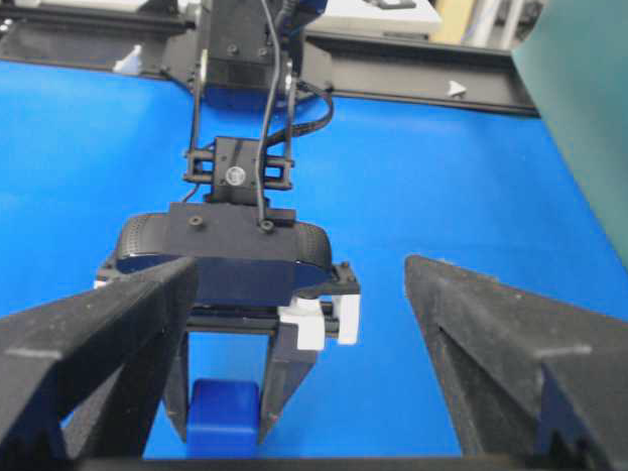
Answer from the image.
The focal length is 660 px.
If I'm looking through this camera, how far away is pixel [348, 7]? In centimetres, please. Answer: 110.7 centimetres from the camera.
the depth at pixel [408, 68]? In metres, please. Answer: 0.857 metres or so.
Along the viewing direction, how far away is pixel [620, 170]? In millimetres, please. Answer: 630 millimetres, roughly.
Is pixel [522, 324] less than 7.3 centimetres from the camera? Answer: no
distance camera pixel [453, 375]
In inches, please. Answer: Approximately 5.3 inches.
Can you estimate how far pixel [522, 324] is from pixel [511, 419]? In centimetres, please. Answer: Roughly 2.4 centimetres.
